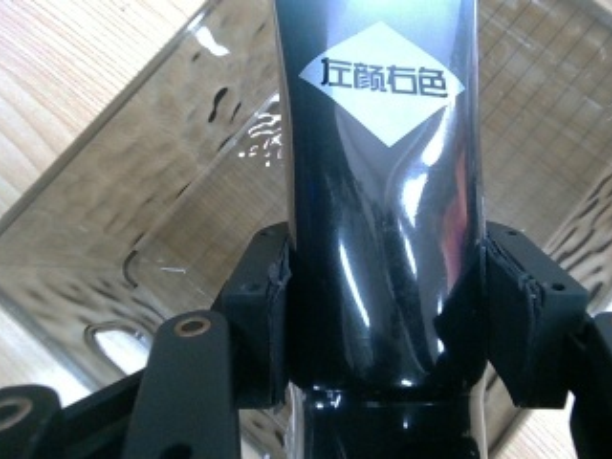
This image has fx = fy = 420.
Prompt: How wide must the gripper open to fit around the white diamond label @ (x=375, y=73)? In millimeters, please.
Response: 21 mm

